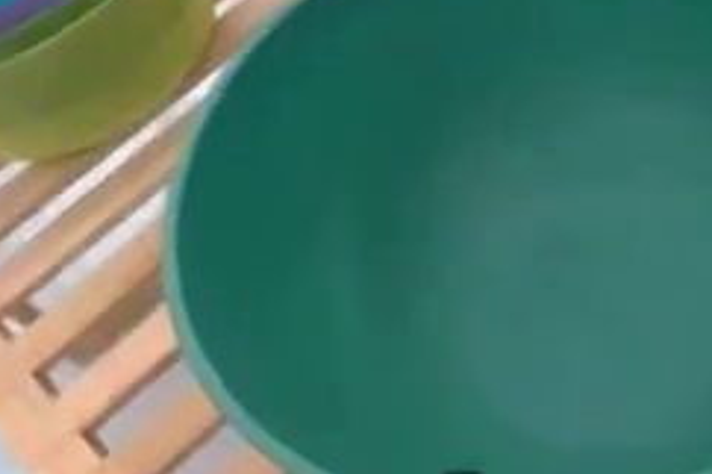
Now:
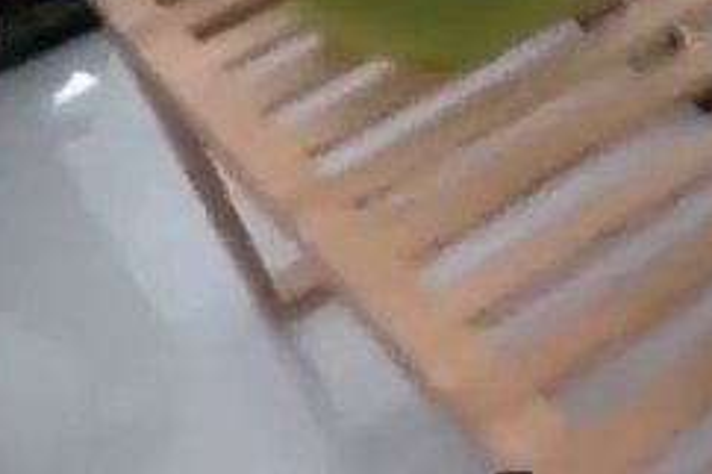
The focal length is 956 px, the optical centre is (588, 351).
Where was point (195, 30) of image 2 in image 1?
out of view
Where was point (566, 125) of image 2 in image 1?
hidden
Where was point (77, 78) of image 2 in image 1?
out of view
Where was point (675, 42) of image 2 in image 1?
hidden
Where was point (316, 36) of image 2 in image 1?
out of view
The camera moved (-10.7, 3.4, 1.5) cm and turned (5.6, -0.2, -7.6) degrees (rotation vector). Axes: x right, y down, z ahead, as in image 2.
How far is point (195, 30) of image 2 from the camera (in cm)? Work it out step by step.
In image 1: out of view, so can't triangulate
Estimated depth ≈ 31.1 cm
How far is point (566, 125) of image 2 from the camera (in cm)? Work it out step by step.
In image 1: hidden, so can't triangulate
Estimated depth ≈ 27.0 cm
